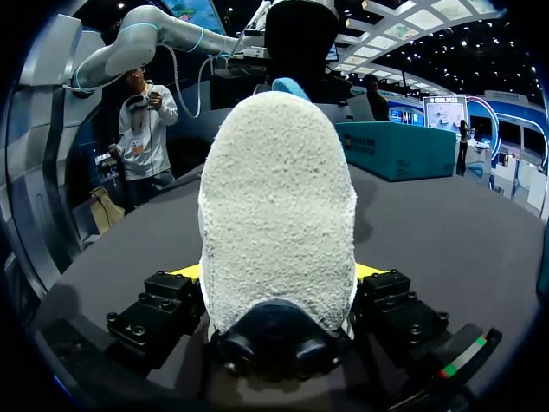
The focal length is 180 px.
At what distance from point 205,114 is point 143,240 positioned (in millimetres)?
2532

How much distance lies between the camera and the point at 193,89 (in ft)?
6.873

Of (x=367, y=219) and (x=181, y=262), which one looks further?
(x=367, y=219)

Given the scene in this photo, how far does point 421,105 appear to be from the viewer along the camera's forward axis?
413.7 centimetres

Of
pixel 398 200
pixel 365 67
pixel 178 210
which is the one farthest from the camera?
pixel 365 67

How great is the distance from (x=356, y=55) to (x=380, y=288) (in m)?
6.533

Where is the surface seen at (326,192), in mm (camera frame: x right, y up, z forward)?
(18, 4, 62)

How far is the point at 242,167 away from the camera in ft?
0.196

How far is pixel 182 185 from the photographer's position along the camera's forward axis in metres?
0.512

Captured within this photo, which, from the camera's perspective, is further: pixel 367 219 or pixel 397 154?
pixel 397 154

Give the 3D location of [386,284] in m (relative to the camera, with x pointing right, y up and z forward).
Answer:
(0.049, -0.035, 0.064)

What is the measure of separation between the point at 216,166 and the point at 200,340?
11.8 centimetres

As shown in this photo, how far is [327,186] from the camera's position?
0.202 feet

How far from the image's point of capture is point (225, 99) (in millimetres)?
2275

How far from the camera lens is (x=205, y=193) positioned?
64mm

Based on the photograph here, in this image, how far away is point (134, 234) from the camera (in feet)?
0.785

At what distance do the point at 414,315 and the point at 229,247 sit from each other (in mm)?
74

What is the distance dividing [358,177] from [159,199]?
501mm

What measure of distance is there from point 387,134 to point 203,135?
97.94 inches

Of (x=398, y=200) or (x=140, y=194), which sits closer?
(x=398, y=200)

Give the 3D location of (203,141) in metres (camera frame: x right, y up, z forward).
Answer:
(-1.002, 0.896, 2.349)

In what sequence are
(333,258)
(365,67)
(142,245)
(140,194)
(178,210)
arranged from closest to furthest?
(333,258), (142,245), (178,210), (140,194), (365,67)

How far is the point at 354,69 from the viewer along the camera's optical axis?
428.1 centimetres
